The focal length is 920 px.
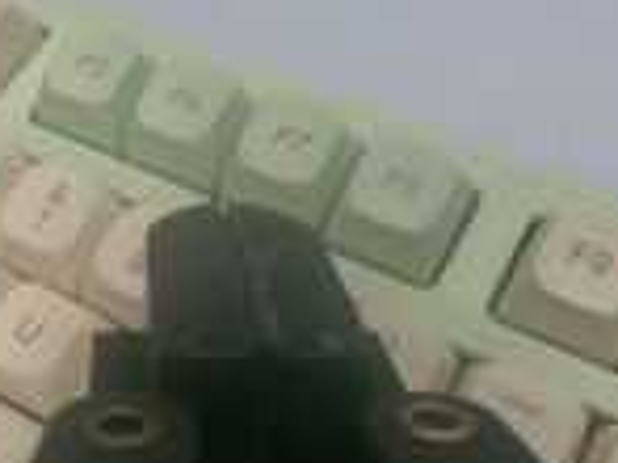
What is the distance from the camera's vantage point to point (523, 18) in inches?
8.73

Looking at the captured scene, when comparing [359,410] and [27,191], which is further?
[27,191]

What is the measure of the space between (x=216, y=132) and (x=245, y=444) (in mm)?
85

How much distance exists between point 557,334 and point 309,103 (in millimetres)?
52

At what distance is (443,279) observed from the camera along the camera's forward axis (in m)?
0.143

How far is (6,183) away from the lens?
145 mm

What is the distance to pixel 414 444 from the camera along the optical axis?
6.6 centimetres

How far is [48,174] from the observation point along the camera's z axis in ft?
0.471

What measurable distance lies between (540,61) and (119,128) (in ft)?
0.340

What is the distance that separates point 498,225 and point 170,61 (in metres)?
0.060

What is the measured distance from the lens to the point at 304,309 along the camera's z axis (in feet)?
0.240

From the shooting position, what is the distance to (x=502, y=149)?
199mm

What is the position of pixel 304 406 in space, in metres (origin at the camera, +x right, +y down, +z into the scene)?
(-0.001, 0.013, 0.070)

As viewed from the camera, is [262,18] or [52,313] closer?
[52,313]

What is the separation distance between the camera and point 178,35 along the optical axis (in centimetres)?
21.8

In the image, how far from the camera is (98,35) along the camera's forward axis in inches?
6.21

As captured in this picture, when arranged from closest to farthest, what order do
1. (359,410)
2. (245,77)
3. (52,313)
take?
(359,410) < (52,313) < (245,77)

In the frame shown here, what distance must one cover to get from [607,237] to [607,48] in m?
0.094

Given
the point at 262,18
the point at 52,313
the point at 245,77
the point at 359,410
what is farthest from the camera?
the point at 262,18

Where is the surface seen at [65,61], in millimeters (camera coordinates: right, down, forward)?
(-42, -30, 156)

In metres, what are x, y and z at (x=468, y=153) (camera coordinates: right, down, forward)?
(0.025, -0.012, 0.155)

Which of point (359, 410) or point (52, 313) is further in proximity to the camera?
point (52, 313)
